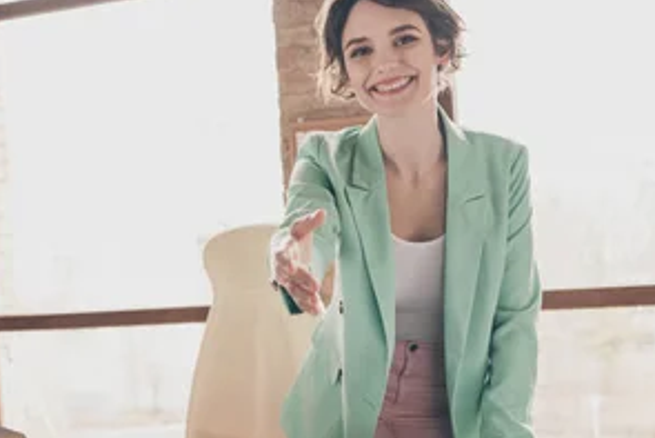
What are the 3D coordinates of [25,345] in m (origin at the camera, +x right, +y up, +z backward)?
(-1.31, -0.55, -4.24)

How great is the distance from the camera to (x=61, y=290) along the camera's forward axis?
417 centimetres

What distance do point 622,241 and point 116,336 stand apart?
6.69ft

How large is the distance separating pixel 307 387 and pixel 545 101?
6.29 feet

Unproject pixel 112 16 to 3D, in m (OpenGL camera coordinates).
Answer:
(-0.89, 0.83, -4.11)

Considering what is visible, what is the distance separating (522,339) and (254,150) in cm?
215

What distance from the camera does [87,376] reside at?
413 cm

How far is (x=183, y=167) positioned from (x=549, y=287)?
59.4 inches

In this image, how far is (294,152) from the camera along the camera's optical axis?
3.55 metres

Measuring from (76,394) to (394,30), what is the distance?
2743mm

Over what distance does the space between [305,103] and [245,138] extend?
1.35ft

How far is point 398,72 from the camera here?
1.94 m

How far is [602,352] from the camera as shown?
11.4 feet

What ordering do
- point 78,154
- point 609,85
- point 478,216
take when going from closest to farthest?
point 478,216
point 609,85
point 78,154

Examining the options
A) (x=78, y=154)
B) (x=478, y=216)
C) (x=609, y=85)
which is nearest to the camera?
(x=478, y=216)

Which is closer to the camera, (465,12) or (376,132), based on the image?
(376,132)

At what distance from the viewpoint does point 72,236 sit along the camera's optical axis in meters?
4.16

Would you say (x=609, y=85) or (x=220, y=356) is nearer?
(x=220, y=356)

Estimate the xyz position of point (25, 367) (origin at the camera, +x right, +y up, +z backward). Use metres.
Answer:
(-1.31, -0.65, -4.24)

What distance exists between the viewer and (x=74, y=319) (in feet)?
13.5

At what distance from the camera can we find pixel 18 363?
168 inches

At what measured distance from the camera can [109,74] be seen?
13.4ft

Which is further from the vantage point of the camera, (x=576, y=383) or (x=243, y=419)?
(x=576, y=383)
